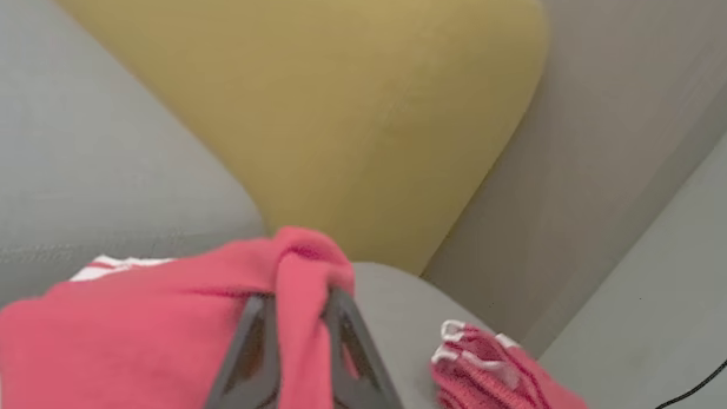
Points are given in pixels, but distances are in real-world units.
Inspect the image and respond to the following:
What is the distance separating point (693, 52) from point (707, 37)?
0.062 ft

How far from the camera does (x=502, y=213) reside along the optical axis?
82.3 cm

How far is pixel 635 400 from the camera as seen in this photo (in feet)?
2.937

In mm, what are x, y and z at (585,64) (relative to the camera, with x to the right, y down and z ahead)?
(262, -166, 739)

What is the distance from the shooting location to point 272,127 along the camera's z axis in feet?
2.291

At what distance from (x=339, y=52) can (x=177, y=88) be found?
0.268 metres

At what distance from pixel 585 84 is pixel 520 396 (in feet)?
1.497

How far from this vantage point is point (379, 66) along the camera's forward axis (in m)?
0.644

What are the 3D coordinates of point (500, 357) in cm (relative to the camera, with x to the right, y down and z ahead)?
(9.9, 11.2, 42.5)

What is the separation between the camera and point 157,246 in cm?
55.0

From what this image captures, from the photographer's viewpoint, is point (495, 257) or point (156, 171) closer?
point (156, 171)

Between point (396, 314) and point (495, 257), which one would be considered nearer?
point (396, 314)

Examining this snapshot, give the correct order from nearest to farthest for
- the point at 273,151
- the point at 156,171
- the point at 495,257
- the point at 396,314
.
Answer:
1. the point at 396,314
2. the point at 156,171
3. the point at 273,151
4. the point at 495,257

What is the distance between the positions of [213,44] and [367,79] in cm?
23.1

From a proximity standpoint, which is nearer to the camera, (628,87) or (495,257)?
(628,87)

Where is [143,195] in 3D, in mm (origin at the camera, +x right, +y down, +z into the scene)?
(-228, -10, 581)

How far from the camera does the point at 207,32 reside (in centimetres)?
75.2

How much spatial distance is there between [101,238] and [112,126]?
0.669ft

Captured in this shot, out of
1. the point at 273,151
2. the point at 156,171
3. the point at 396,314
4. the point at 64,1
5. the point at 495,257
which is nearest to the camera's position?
the point at 396,314

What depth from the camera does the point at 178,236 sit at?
585mm

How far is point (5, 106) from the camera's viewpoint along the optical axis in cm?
58.1

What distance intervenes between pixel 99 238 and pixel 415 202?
411 millimetres

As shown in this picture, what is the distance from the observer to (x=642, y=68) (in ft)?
2.306
